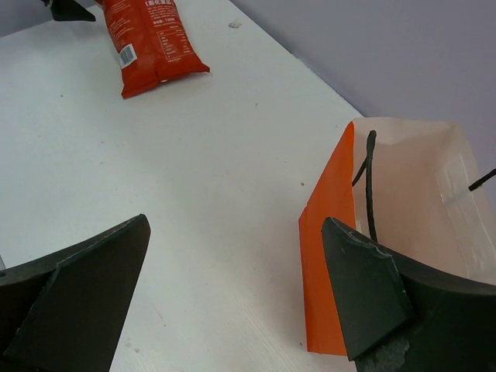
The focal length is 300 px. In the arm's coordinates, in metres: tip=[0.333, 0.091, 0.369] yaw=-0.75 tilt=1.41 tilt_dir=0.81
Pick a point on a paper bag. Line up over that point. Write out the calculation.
Paper bag: at (432, 215)
Going straight down, the gripper lands at: (226, 317)
Gap right in the image ≈ 0.219 m
Gap up in the image ≈ 0.083 m
Image right, in the arm's axes = (cos(yaw), sin(yaw)) = (cos(-0.75), sin(-0.75)) = (0.732, -0.682)
Image up, in the arm's axes = (-sin(yaw), cos(yaw)) = (0.682, 0.732)
Move = gap right * image right + gap up * image up = 0.219 * (0.732, -0.682) + 0.083 * (0.682, 0.732) = (0.217, -0.089) m
New position = tip + move = (0.333, 0.091) + (0.217, -0.089) = (0.550, 0.002) m
Length of the move = sqrt(0.217^2 + (-0.089)^2) = 0.235 m
Lined up already (within 0.02 m)? 0.235 >= 0.02, so no
